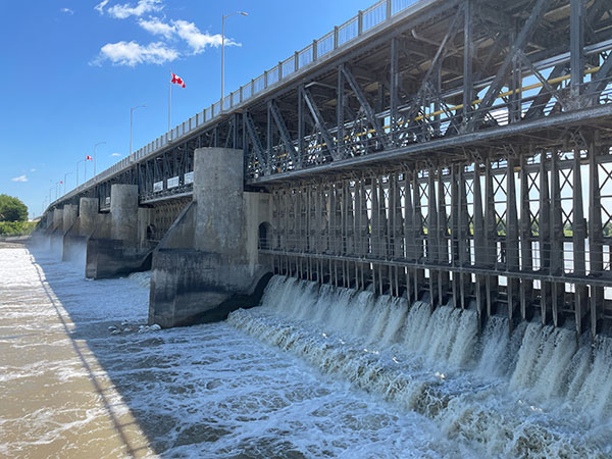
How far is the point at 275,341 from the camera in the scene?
62.8ft

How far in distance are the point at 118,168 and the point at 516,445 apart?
6318 centimetres

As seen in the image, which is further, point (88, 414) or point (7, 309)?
point (7, 309)

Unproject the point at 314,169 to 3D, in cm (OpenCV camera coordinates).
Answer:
(43, -293, 2067)

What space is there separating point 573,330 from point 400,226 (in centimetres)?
876

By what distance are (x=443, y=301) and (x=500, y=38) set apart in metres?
9.92

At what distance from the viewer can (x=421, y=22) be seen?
15.8 meters

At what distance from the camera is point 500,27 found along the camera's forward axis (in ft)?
49.6

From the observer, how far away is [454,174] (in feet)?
53.8

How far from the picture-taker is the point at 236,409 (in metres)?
13.2

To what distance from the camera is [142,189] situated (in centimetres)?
5444

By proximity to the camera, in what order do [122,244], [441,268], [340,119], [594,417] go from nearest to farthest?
[594,417] < [441,268] < [340,119] < [122,244]

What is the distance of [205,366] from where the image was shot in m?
17.1

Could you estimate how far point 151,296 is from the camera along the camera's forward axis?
23.8 metres

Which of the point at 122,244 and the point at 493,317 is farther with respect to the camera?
the point at 122,244

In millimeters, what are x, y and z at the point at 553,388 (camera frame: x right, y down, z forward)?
(6433, 4125, 10938)

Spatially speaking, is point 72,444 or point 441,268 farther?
point 441,268

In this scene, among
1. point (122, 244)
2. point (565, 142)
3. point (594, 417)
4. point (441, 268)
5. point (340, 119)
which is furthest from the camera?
point (122, 244)

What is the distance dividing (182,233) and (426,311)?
49.5ft

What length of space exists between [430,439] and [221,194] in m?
18.9

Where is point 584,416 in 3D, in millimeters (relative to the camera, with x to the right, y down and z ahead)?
(6541, 4388, 9859)

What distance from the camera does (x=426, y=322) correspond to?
15812 millimetres

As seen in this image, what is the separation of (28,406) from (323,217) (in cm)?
1626
